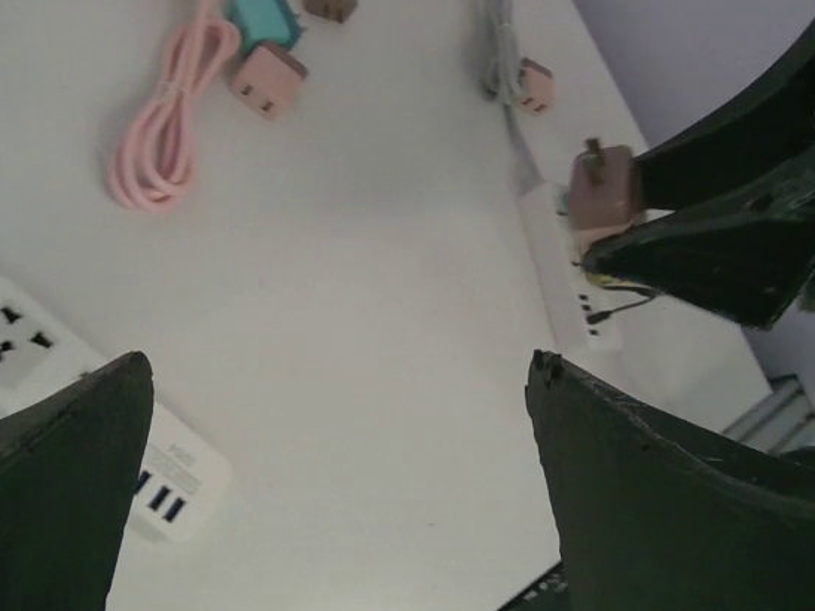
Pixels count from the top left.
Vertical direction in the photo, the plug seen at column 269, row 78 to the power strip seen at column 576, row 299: down.
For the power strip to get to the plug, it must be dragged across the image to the left.
